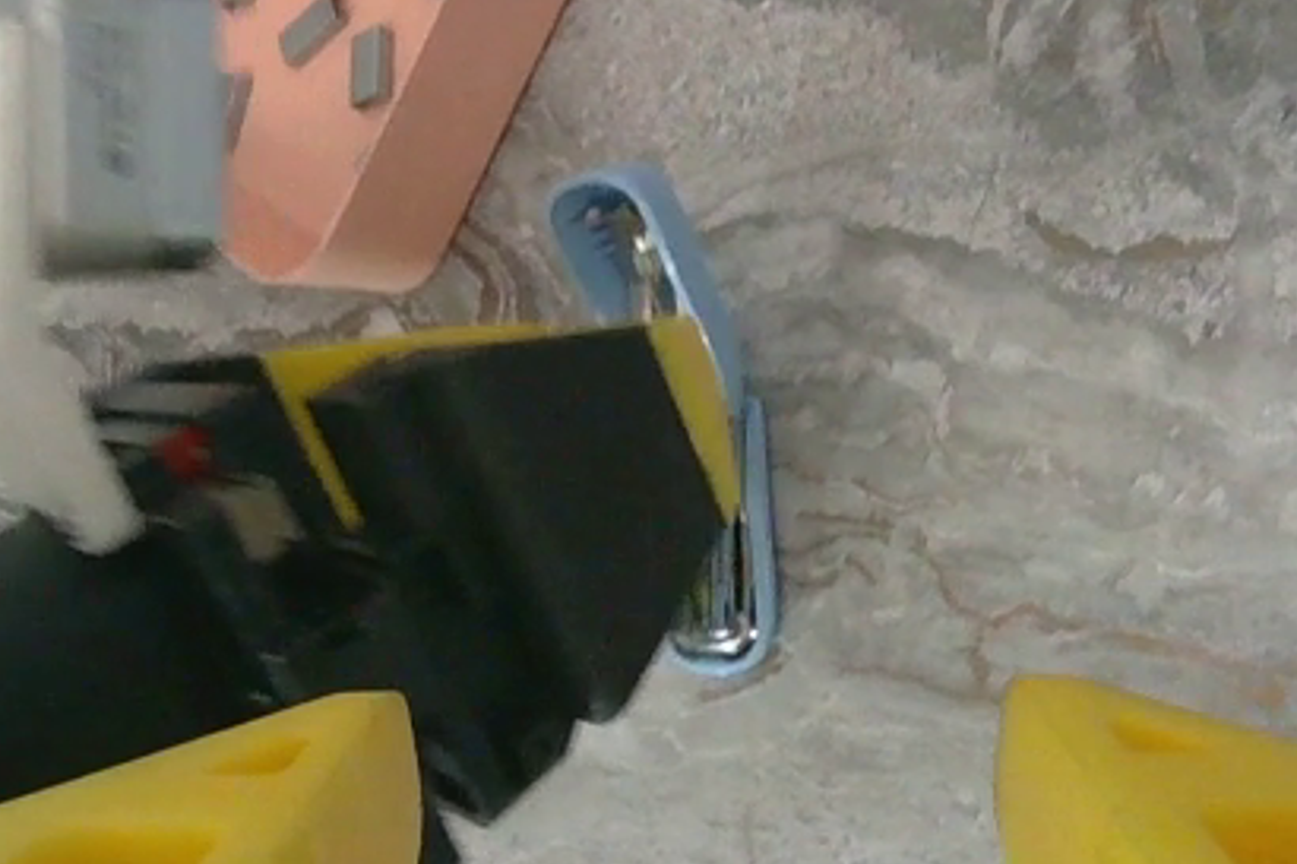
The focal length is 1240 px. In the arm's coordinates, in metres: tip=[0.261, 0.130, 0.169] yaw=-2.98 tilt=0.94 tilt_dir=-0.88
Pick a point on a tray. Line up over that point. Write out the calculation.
Tray: pixel (453, 87)
Spot straight below the gripper: (1216, 709)
Error right in the picture ≈ -0.154 m
Error up in the picture ≈ 0.154 m
Picture right, in the arm's axes = (cos(yaw), sin(yaw)) = (cos(-2.98), sin(-2.98)) = (-0.987, -0.161)
Picture up, in the arm's axes = (-sin(yaw), cos(yaw)) = (0.161, -0.987)
Move = error right * picture right + error up * picture up = -0.154 * (-0.987, -0.161) + 0.154 * (0.161, -0.987) = (0.177, -0.127) m
Goal = tip + move = (0.261, 0.130) + (0.177, -0.127) = (0.438, 0.003) m
Length of the move = sqrt(0.177^2 + (-0.127)^2) = 0.218 m
Lined up already (within 0.02 m)? 0.218 >= 0.02, so no
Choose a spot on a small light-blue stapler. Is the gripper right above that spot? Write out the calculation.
Small light-blue stapler: pixel (637, 245)
Spot straight below the gripper: (1216, 709)
Error right in the picture ≈ -0.092 m
Error up in the picture ≈ 0.095 m
Picture right, in the arm's axes = (cos(yaw), sin(yaw)) = (cos(-2.98), sin(-2.98)) = (-0.987, -0.161)
Picture up, in the arm's axes = (-sin(yaw), cos(yaw)) = (0.161, -0.987)
Move = error right * picture right + error up * picture up = -0.092 * (-0.987, -0.161) + 0.095 * (0.161, -0.987) = (0.106, -0.079) m
Goal = tip + move = (0.261, 0.130) + (0.106, -0.079) = (0.367, 0.051) m
Length of the move = sqrt(0.106^2 + (-0.079)^2) = 0.132 m
Lined up (within 0.02 m)? 0.132 >= 0.02, so no
